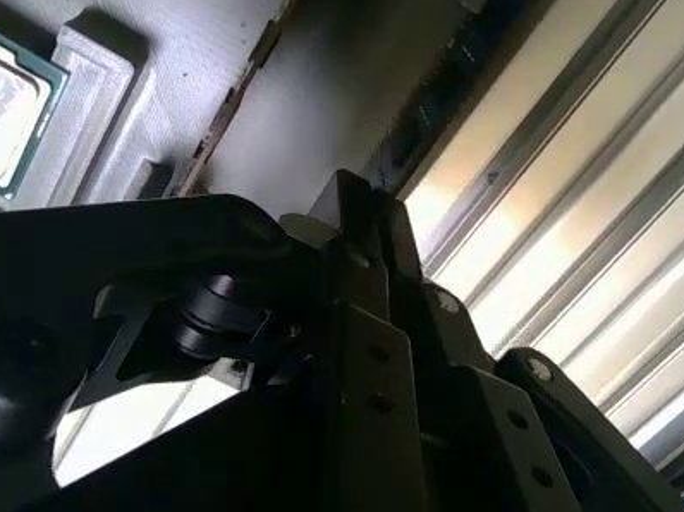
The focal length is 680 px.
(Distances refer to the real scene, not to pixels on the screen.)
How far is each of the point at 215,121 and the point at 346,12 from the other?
0.040 m

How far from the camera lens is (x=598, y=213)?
18.7cm

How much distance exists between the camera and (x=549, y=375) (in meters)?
0.115

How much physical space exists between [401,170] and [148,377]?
3.66 inches

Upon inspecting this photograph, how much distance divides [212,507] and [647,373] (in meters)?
0.184

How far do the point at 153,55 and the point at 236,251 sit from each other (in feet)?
0.251

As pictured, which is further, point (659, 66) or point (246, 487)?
point (659, 66)

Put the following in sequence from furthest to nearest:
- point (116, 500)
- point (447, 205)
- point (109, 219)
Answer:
point (447, 205), point (109, 219), point (116, 500)

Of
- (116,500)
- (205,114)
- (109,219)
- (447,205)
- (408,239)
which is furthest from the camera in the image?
(447,205)

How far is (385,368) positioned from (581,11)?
0.113 meters

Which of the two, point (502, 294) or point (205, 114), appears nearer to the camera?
point (205, 114)

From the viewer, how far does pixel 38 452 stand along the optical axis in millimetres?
71

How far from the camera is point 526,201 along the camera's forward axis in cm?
18.5

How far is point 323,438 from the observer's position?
0.073 meters

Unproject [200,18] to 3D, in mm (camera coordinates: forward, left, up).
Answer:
(152, 32, 54)

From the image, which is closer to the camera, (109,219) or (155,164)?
(109,219)

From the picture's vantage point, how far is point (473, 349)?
111 mm

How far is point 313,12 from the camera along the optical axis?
15.2 cm

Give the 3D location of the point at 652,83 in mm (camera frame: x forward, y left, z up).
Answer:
(168, -77, 43)

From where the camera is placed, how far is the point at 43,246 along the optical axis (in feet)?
0.275

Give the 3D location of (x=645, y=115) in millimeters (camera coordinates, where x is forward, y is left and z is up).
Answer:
(173, -78, 36)

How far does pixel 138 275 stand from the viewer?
0.090 metres

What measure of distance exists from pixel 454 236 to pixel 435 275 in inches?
0.54
